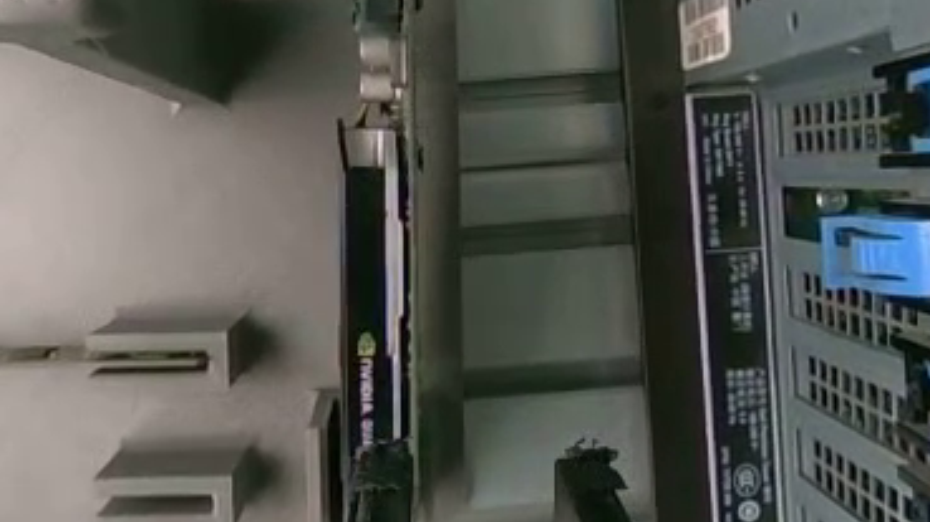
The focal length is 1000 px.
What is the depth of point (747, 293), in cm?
25.8
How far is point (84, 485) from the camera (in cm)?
26.8
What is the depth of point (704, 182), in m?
0.259
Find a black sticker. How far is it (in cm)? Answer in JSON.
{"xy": [732, 273], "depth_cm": 25.9}
